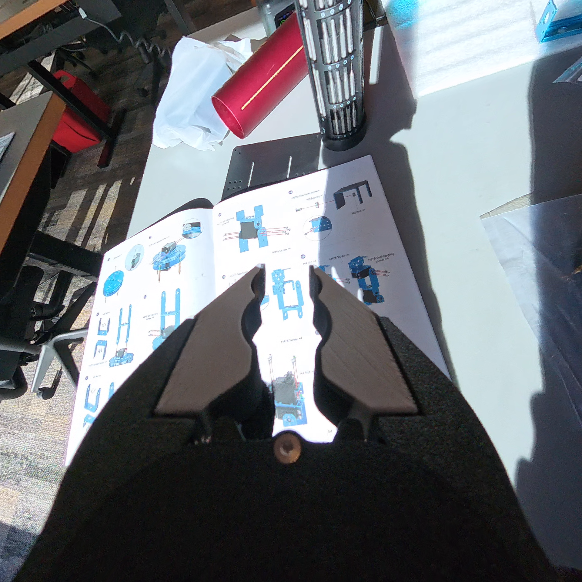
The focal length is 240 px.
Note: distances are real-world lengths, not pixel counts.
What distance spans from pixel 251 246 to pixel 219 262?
4.5 cm

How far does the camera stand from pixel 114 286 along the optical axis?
1.127 ft

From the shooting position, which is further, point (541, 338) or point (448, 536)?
point (541, 338)

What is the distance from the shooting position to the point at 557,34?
0.831ft

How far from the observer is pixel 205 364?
7.5cm

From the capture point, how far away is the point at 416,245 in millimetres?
240

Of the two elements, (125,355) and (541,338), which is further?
(125,355)

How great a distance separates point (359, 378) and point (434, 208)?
240mm

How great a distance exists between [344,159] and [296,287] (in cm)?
17.0

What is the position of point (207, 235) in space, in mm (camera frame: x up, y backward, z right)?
(71, -313, -108)

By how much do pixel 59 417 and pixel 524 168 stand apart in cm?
191.5

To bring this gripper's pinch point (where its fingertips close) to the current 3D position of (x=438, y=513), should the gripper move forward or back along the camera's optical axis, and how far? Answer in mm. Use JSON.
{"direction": "back", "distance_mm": 110}

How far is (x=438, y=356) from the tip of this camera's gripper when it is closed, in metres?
0.15

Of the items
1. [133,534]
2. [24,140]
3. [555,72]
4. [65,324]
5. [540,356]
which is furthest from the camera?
[65,324]

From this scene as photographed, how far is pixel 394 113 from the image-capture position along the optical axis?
0.966 feet

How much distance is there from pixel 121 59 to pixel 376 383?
356.2 centimetres

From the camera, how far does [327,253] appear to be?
263mm

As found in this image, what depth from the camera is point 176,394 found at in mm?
66

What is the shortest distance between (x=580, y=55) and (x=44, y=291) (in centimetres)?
239.5

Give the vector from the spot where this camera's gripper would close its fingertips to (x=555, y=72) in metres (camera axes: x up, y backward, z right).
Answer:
(0.209, -0.098, 0.271)

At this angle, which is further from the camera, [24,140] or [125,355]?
[24,140]

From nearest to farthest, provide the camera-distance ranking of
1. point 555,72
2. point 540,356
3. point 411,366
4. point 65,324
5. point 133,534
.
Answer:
point 133,534, point 411,366, point 540,356, point 555,72, point 65,324

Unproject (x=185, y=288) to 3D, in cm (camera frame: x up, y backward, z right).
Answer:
(0.3, -29.1, -12.6)

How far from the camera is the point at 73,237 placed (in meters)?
1.70

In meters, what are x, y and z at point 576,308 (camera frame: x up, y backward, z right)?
(-0.013, -0.189, 0.221)

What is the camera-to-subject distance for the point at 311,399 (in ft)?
0.73

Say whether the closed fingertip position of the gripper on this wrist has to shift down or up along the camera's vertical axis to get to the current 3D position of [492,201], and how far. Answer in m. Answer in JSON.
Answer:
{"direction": "up", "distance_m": 0.070}
